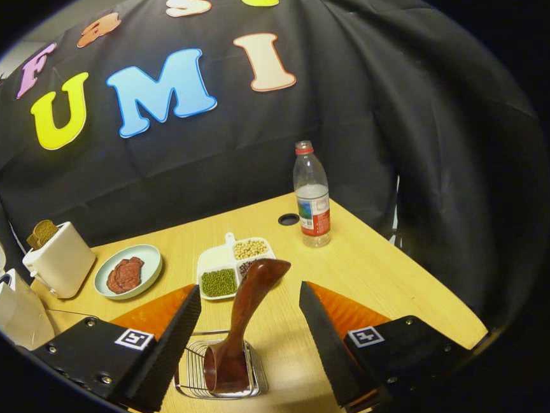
**How far is the light wooden table near (x=381, y=274) located from the white divided dish near (x=228, y=262)? Give it in cm.**
28.9 centimeters

**How far off is the red cap near (x=303, y=148) from whoever took this picture? Give it in cm.**
32.4 centimeters

**As seen in the photo, which lies farther from the camera: the light wooden table near (x=381, y=274) or the white divided dish near (x=228, y=262)?**
the white divided dish

**Depth ordering question: the pale green round plate near (x=130, y=272) in front of the point at (x=403, y=90) relative to the camera? (yes/no)**
yes

**In this picture, how far from the camera is the point at (x=384, y=161)? Give it in cm.**
61.3 centimeters

**Let me know the depth of the point at (x=408, y=292). Give it in cm.**
24.4 centimeters

**Need the closer of the point at (x=210, y=132) and the point at (x=368, y=210) to the camera.**
the point at (x=210, y=132)

